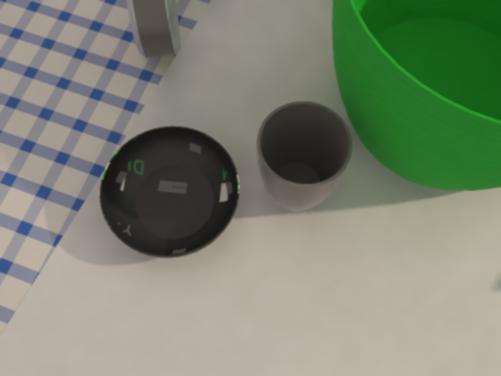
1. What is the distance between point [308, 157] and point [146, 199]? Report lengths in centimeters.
13.7
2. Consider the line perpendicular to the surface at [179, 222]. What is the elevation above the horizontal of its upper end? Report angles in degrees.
90
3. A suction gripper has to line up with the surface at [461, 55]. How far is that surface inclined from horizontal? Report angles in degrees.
0
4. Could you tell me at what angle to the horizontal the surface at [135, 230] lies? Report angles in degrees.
37
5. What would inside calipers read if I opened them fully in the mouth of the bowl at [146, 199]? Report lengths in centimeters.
10.5
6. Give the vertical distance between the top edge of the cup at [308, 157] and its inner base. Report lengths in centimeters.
7.9
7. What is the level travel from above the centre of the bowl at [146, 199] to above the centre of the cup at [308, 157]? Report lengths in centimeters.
10.0
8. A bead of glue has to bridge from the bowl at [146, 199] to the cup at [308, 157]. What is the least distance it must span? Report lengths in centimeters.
1.7
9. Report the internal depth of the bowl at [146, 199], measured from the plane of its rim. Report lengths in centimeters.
2.8
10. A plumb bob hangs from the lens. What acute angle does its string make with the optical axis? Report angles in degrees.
21
